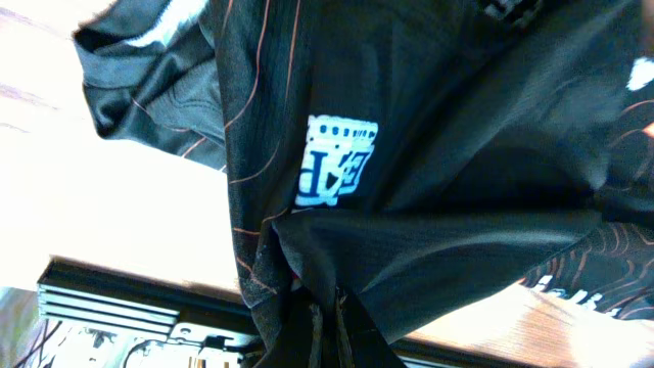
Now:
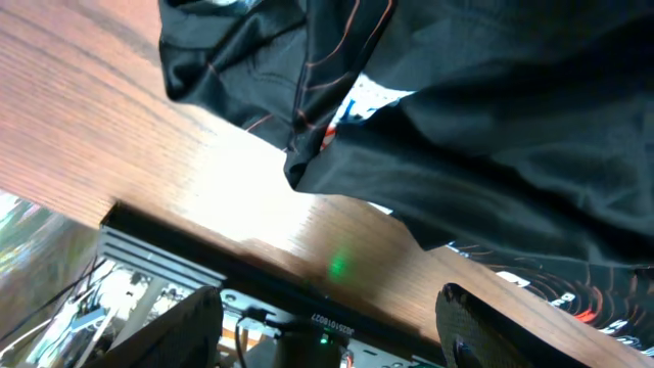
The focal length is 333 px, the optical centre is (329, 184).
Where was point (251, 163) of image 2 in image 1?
[178, 197]
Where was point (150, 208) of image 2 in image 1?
[89, 258]
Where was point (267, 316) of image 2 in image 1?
[225, 342]
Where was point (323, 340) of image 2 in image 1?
hidden
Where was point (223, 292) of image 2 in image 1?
[177, 327]
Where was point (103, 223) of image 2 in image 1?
[40, 282]
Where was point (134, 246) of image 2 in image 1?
[77, 299]
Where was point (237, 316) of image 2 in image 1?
[196, 348]
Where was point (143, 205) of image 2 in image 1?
[81, 257]
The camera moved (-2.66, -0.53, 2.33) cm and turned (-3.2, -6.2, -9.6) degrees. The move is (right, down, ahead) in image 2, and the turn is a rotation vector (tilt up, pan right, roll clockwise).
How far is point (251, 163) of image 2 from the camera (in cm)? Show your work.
In image 1: (178, 197)
Lens distortion: small
Without the rotation = (178, 197) rotated by (3.2, 6.2, 9.6) degrees = (221, 157)
Shift in x = 221 − 251 = -30 px
Pixels from centre = 221 − 329 = -108 px
Depth = (focal length × move right − pixels from centre × move ahead) ÷ shift = (333 × (-2.66) − (-108) × 2.33) ÷ (-30) = (-885.78 − (-251.64)) ÷ (-30) = -634.14 ÷ (-30) = 21.1 cm
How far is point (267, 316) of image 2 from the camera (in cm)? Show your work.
In image 1: (225, 342)
Lens distortion: small
Without the rotation = (225, 342) rotated by (3.2, 6.2, 9.6) degrees = (243, 300)
Shift in x = 243 − 267 = -24 px
Pixels from centre = 243 − 329 = -86 px
Depth = (focal length × move right − pixels from centre × move ahead) ÷ shift = (333 × (-2.66) − (-86) × 2.33) ÷ (-24) = (-885.78 − (-200.38)) ÷ (-24) = -685.4 ÷ (-24) = 28.6 cm
